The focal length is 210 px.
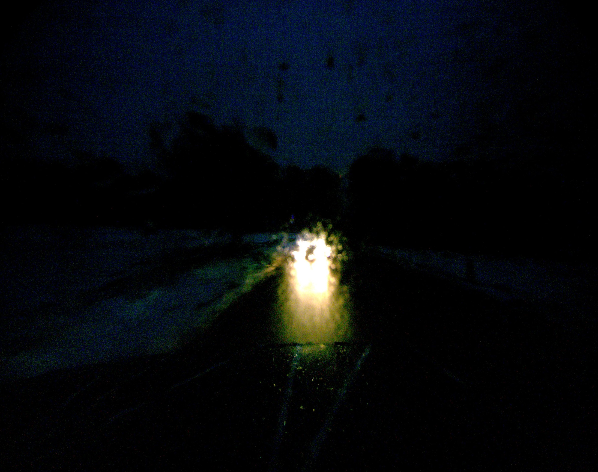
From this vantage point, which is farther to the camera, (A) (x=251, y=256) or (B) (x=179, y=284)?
(A) (x=251, y=256)

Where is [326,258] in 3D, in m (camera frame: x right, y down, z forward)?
(1.91, 1.46, 15.00)

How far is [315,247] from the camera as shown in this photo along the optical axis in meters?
16.7

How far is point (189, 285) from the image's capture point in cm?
636

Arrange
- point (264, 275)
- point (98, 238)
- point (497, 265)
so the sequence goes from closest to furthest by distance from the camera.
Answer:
point (264, 275)
point (98, 238)
point (497, 265)

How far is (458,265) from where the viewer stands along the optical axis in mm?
20389

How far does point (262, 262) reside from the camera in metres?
12.0

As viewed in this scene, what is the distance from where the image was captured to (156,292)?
18.1 ft

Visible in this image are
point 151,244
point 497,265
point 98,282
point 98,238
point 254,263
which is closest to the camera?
point 98,282

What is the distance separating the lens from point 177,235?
24.5 m

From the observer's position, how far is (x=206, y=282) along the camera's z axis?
6783 millimetres

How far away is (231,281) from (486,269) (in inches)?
838

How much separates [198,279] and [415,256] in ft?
89.4

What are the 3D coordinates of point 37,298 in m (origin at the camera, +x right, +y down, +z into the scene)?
(-5.70, 1.31, 4.56)

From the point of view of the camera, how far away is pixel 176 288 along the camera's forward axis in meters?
5.94

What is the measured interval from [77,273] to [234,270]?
4.75m

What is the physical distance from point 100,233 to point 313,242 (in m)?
20.5

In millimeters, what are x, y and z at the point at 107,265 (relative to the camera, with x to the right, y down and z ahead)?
(-7162, 1022, 7795)

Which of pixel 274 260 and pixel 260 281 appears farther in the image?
pixel 274 260

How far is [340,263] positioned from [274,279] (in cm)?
545

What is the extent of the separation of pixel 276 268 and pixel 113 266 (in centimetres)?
658

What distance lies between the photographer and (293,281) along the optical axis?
8.04 m
